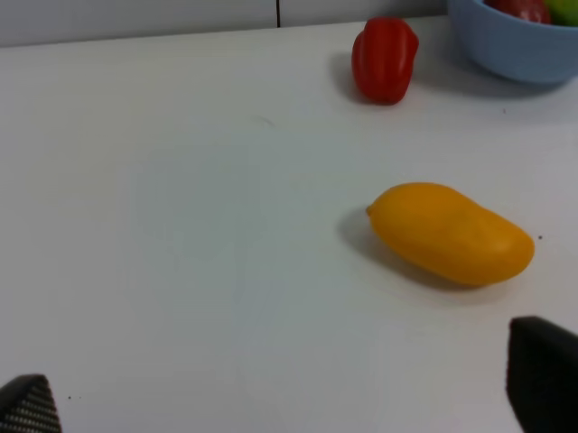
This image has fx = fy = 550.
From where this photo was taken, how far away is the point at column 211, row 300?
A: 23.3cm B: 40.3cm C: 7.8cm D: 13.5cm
B
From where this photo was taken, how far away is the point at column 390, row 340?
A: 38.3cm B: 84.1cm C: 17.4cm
A
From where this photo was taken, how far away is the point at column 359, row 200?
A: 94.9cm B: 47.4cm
B
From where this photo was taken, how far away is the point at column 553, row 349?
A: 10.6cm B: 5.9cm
A
